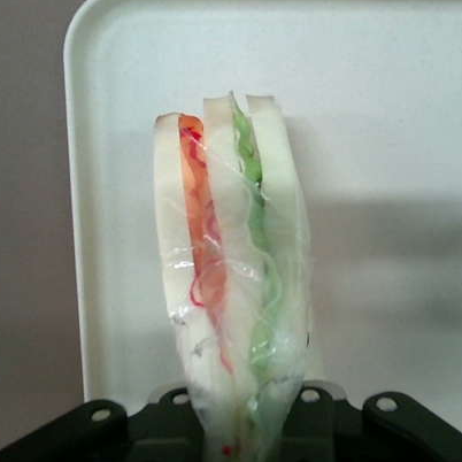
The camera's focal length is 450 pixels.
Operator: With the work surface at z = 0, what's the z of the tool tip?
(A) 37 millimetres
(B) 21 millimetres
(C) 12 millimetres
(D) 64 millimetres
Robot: (D)
